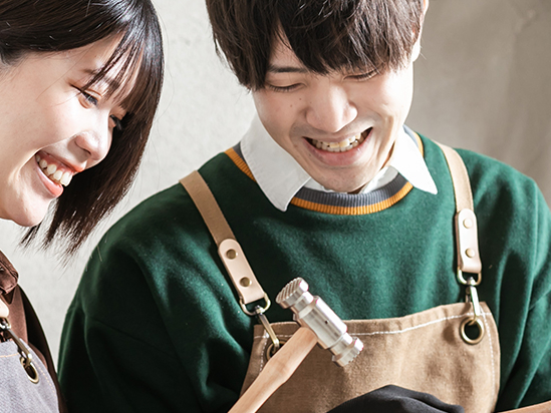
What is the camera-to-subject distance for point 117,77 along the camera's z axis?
1.06m

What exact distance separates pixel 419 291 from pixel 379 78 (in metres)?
0.29

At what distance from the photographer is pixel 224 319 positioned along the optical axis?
1.29 metres

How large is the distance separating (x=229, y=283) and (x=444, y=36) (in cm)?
114

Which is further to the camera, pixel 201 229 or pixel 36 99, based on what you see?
pixel 201 229

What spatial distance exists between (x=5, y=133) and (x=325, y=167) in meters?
0.43

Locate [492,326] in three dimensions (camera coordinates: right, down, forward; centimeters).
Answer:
(28, 15, 139)

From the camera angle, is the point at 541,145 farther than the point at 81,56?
Yes

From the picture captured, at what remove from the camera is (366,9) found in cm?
122

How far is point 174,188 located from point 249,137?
12 cm

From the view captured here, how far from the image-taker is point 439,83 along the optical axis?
2.27 m

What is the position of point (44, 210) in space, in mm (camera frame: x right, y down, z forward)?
(-227, 4, 1069)

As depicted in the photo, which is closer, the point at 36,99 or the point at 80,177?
the point at 36,99

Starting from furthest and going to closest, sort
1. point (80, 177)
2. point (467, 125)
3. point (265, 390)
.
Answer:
point (467, 125), point (80, 177), point (265, 390)

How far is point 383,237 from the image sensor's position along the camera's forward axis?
1372mm

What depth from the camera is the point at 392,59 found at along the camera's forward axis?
1244mm

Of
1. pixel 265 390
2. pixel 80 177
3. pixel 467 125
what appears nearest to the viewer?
pixel 265 390

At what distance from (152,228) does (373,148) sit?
0.93ft

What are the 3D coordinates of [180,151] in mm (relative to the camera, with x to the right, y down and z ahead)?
(-170, -97, 1945)

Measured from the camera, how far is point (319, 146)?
129 centimetres

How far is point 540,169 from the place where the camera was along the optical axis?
2435 millimetres

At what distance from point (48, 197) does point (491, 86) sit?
1.47 metres

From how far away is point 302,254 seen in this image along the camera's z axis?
1340 millimetres
